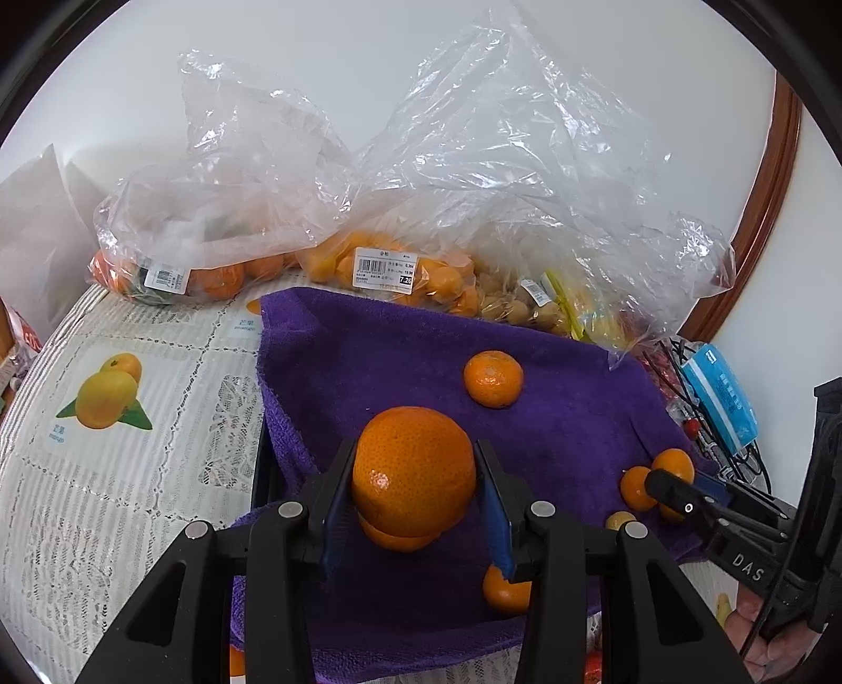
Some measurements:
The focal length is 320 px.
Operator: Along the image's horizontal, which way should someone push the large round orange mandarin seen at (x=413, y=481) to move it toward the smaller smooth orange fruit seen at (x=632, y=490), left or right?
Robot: right
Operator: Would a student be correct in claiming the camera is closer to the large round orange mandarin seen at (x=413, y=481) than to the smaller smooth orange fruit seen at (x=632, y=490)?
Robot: yes
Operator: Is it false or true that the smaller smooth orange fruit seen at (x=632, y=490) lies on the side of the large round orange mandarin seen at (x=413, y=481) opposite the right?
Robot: false
